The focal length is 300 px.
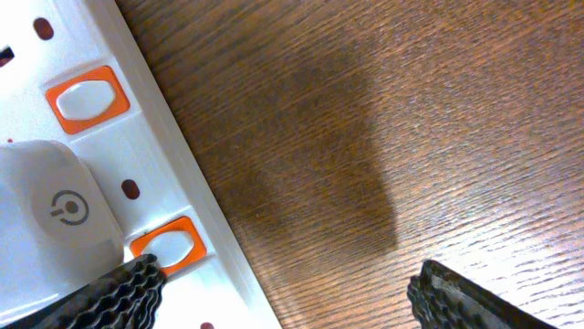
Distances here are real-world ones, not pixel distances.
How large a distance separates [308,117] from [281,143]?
14 mm

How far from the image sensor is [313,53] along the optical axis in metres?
0.102

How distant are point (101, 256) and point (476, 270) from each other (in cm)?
12.2

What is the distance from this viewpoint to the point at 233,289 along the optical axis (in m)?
0.103

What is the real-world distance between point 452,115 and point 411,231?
43 millimetres

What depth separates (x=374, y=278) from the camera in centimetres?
11.4

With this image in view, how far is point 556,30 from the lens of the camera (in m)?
0.089

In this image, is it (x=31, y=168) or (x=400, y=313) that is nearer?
(x=31, y=168)

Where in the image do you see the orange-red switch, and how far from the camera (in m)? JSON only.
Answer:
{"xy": [167, 247], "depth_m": 0.098}

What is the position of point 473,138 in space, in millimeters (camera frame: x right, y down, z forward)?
(62, -8, 99)

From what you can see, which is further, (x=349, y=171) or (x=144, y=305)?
(x=349, y=171)

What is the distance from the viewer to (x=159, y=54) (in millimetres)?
110

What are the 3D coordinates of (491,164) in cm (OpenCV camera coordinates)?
(6.8, 0.0, 9.9)

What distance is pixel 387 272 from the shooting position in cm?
11.2

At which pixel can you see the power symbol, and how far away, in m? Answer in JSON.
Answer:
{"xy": [71, 207], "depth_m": 0.075}

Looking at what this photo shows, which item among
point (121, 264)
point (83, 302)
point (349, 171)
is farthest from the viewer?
point (349, 171)

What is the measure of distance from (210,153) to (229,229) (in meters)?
0.031

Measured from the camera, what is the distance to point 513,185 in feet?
0.326

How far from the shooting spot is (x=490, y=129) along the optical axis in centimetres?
9.7
